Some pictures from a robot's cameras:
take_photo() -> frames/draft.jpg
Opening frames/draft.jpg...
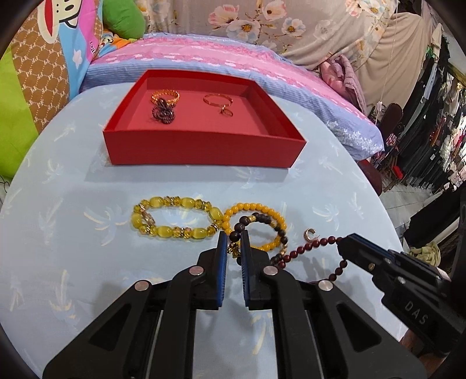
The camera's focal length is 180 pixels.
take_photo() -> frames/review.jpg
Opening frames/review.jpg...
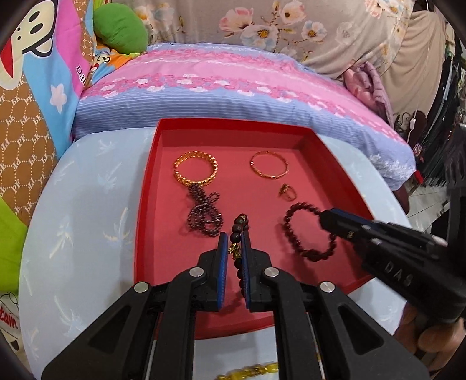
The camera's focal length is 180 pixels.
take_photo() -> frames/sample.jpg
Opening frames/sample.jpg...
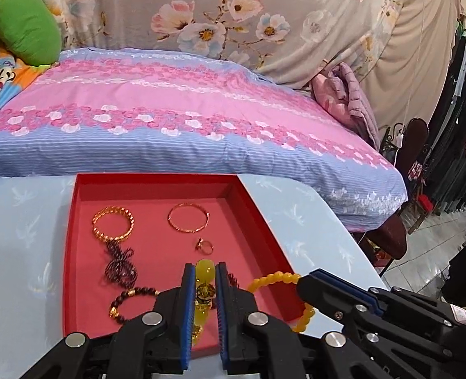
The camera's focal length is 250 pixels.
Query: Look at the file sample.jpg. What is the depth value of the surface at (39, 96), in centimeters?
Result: It's 44.5 cm away.
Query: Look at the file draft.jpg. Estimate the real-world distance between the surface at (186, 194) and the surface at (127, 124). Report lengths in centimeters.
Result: Somewhere around 15.2 cm.
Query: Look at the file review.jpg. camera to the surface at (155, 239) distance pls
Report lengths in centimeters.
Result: Approximately 16.3 cm.
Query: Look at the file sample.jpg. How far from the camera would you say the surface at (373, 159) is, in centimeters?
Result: Depth: 83.6 cm.
